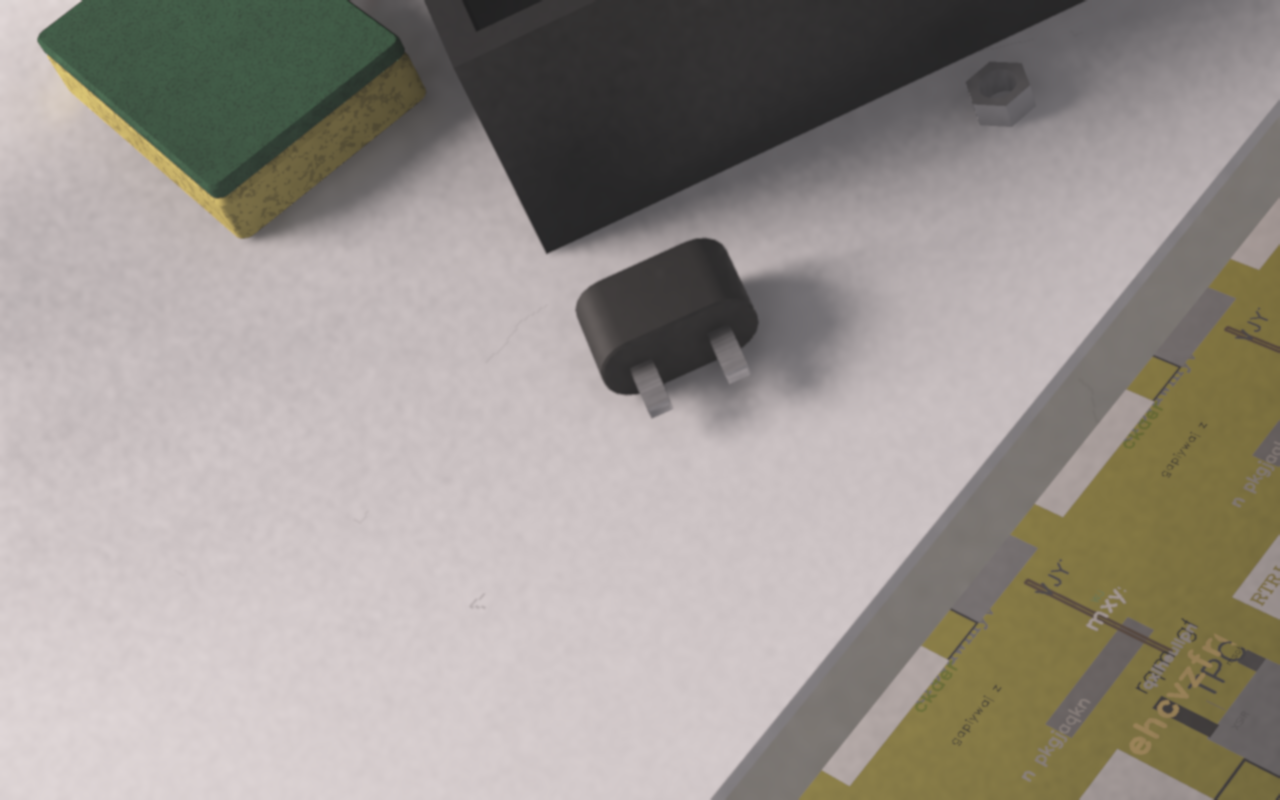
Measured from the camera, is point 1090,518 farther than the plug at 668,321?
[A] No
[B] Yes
B

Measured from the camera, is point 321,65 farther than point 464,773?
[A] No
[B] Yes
B

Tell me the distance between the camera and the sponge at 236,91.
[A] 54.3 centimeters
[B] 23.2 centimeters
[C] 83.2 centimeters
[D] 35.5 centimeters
C

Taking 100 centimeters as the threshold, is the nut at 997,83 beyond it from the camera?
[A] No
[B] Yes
A

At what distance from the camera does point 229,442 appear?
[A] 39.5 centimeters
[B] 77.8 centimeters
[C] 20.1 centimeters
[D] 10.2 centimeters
B

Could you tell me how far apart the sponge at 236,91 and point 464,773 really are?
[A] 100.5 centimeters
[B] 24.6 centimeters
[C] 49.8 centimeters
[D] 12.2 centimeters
B

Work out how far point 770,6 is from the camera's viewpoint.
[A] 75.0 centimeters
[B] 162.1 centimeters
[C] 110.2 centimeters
A

